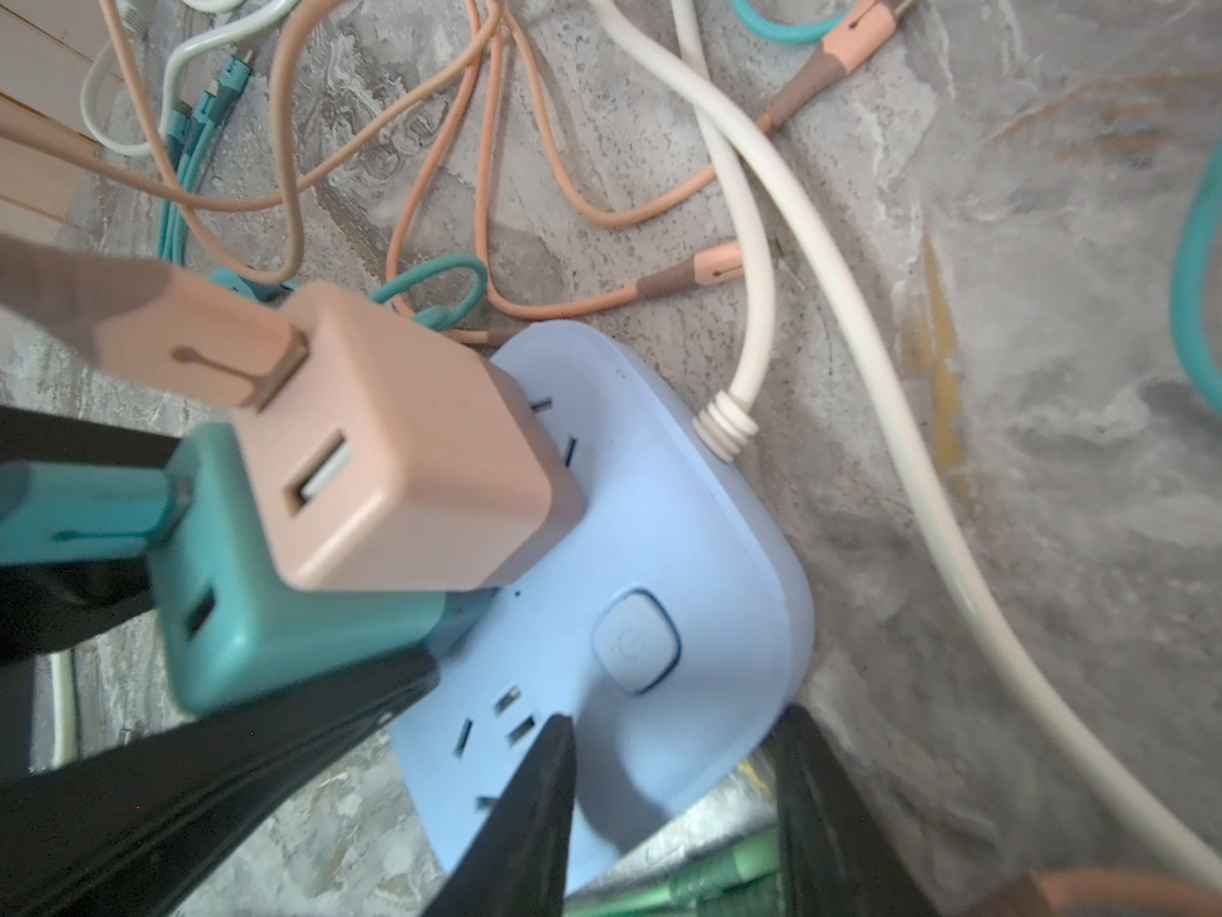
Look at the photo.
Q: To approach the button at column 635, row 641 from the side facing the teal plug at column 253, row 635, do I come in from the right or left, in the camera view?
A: left
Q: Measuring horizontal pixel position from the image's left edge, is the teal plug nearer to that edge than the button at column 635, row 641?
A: yes
